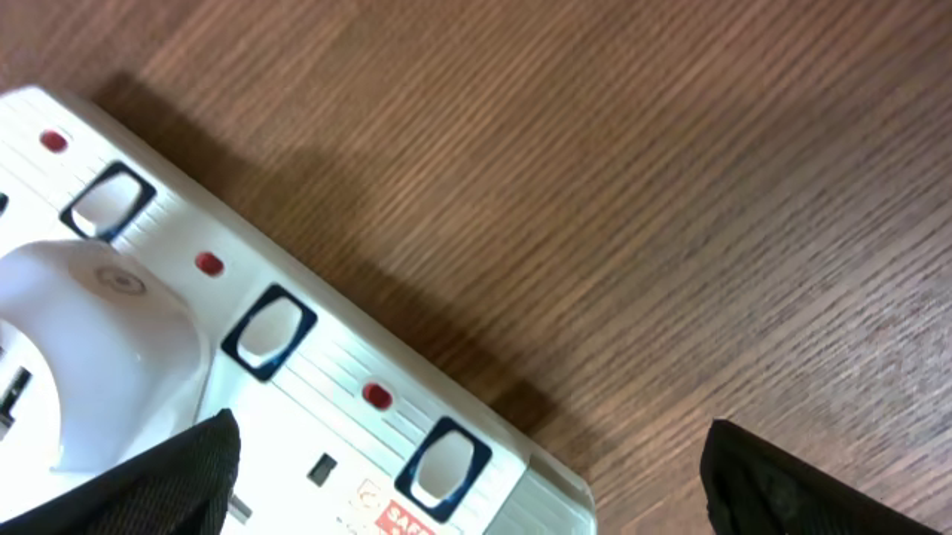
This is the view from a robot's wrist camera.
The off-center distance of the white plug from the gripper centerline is 7.1cm left.
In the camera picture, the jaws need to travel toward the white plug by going up.
